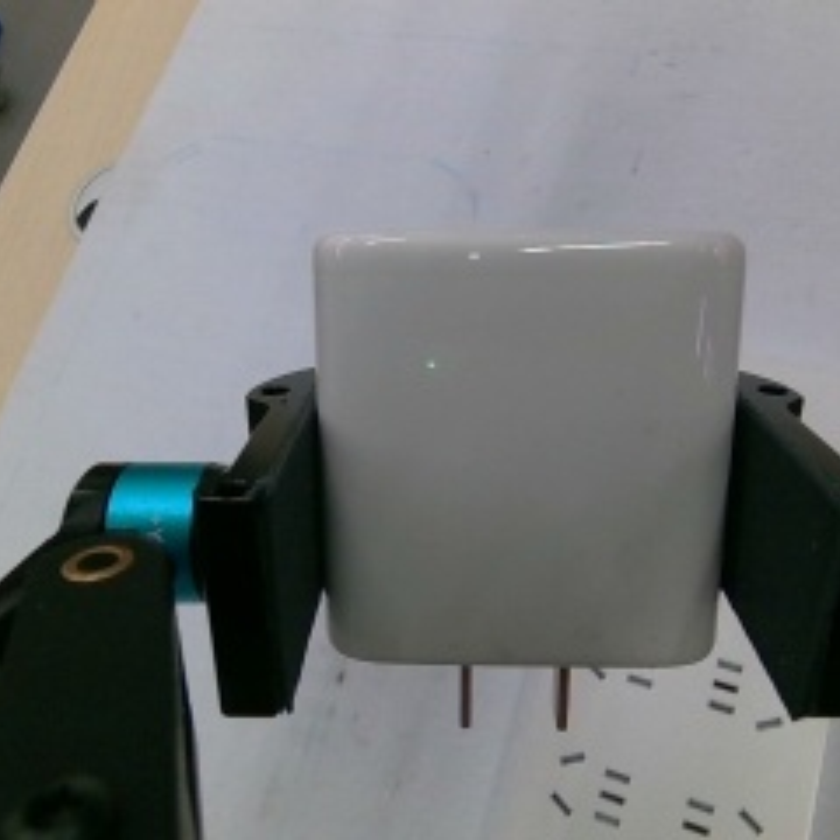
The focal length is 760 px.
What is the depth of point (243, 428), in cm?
33.5
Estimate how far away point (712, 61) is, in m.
0.340
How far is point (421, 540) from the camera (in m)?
0.078
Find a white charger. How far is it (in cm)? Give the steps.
Location: (526, 351)
Edge pixels: (323, 451), (729, 451)
Apparent size = 729 − 323 = 406 px
True size ≈ 4.1 cm
Depth = focal length × true size ÷ apparent size = 760 × 4.1 ÷ 406 = 7.7 cm
